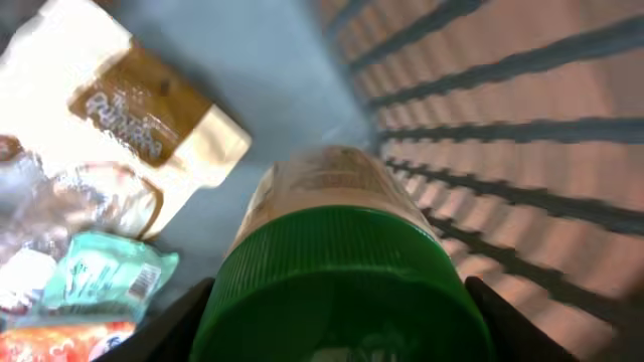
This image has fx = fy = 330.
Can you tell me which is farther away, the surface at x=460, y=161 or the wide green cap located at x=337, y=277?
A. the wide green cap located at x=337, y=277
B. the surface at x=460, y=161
B

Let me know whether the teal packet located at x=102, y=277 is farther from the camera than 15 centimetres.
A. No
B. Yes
B

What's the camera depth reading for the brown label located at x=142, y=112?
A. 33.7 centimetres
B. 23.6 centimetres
B

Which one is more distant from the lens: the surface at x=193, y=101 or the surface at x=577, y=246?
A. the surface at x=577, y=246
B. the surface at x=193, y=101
B

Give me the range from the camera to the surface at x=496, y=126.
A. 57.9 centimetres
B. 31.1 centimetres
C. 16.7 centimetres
C

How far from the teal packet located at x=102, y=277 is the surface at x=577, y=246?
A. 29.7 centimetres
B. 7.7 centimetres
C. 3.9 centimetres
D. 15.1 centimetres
A

